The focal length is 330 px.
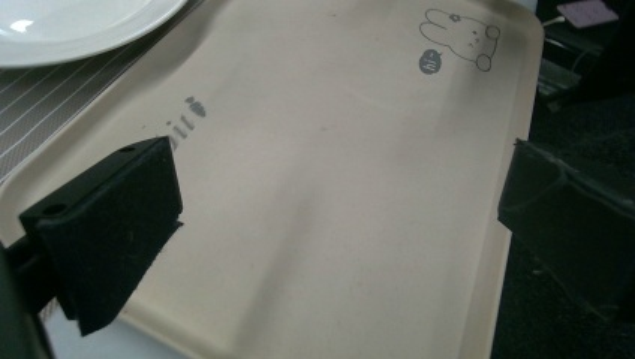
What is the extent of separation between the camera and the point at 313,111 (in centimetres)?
23.2

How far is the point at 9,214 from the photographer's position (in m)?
0.169

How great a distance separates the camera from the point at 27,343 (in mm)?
40

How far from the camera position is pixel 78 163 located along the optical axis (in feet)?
0.629

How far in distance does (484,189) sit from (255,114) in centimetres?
16.5

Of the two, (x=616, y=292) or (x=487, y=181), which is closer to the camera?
(x=616, y=292)

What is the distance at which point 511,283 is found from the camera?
209 millimetres

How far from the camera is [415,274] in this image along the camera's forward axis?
0.188 meters

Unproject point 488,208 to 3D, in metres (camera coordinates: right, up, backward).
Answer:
(0.114, -0.019, -0.215)

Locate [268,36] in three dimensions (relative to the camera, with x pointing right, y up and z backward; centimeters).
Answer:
(-3.9, 11.5, -26.0)

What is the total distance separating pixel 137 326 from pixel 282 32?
0.228 metres

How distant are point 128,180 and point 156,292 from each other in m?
0.121

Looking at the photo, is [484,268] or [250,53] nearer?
[484,268]

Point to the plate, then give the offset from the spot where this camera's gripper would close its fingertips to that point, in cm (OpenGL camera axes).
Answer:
(68, 26), offset (-18.1, 10.4, -12.0)

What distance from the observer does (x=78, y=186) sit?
63 mm

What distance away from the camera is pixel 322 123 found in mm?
229

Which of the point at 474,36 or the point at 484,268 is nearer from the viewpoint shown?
the point at 484,268

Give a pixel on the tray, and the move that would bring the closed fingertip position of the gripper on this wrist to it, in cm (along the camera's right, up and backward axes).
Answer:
[337,112], offset (1.0, 4.4, -12.7)

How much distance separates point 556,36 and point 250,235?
73.7cm
